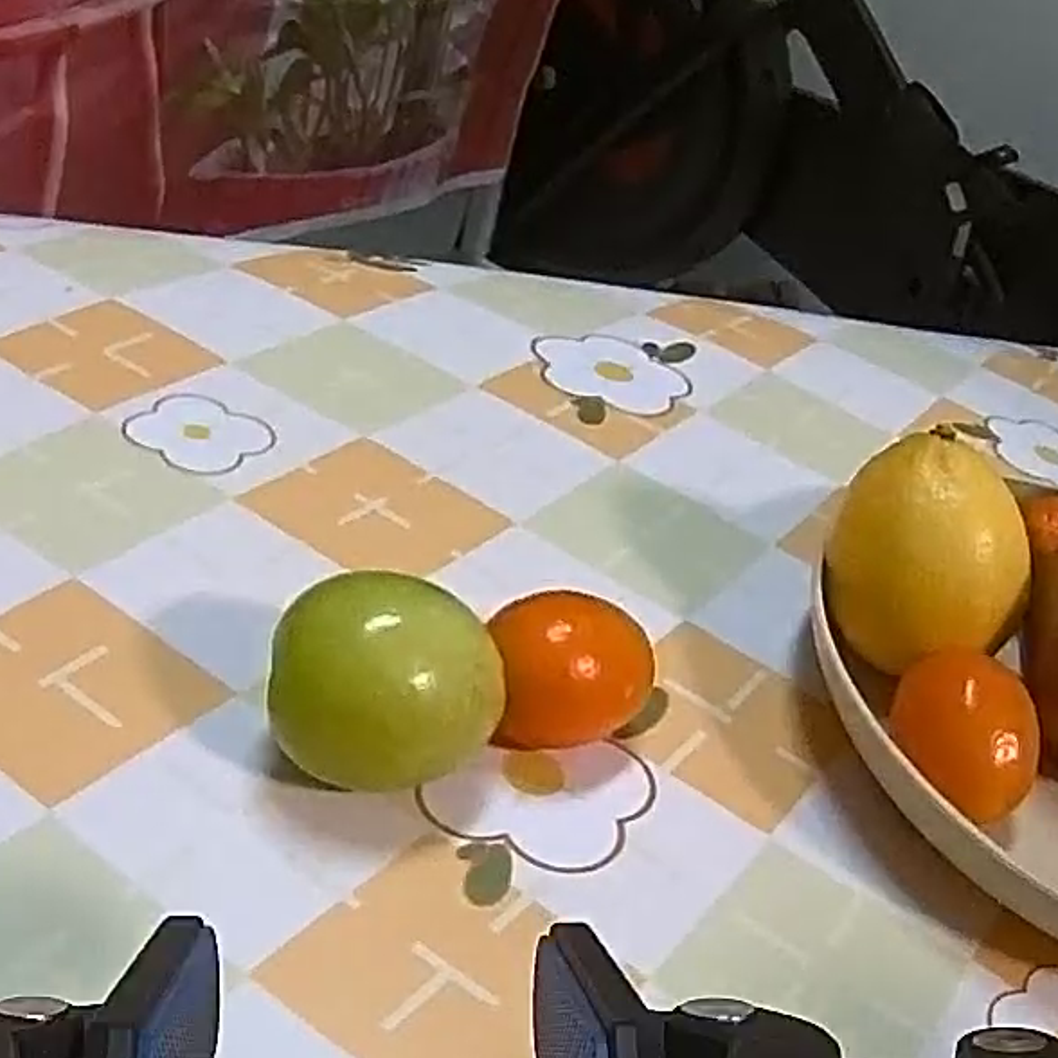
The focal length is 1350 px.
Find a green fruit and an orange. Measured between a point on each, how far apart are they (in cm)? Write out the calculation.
Green fruit: pixel (380, 679), depth: about 25.9 cm
Orange: pixel (959, 711), depth: about 28.7 cm
Offset across the image: about 13.3 cm
Depth offset = 28.7 - 25.9 = 2.8 cm
Total distance = sqrt(offset across the image^2 + depth offset^2) = sqrt(13.3^2 + 2.8^2) = 13.6 cm
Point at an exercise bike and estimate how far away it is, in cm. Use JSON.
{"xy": [670, 135], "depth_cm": 133.0}
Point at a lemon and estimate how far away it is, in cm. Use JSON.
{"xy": [931, 533], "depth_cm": 30.4}
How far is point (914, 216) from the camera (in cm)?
119.9
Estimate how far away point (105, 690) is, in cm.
29.5
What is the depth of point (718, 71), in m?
1.25
